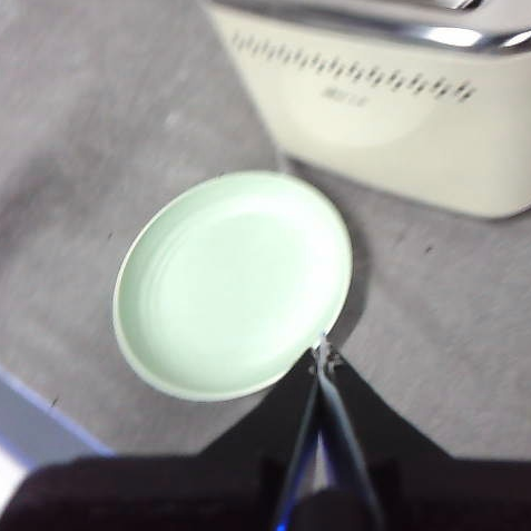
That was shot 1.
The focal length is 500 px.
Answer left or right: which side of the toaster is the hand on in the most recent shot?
Left.
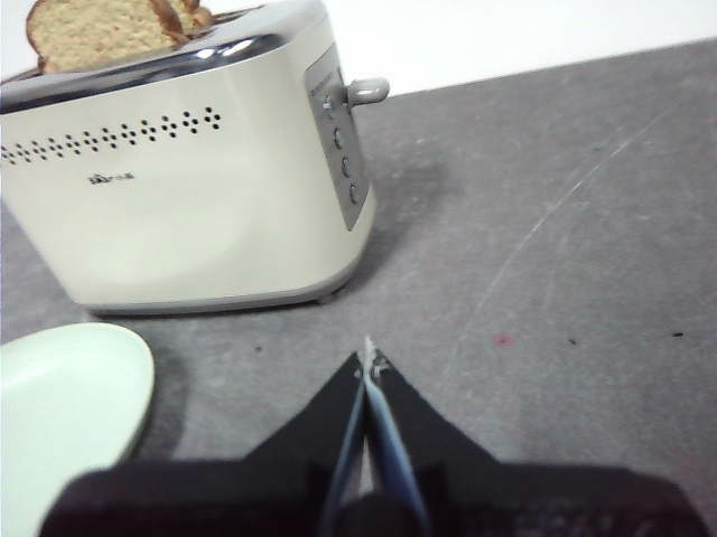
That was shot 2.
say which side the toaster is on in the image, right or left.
Left.
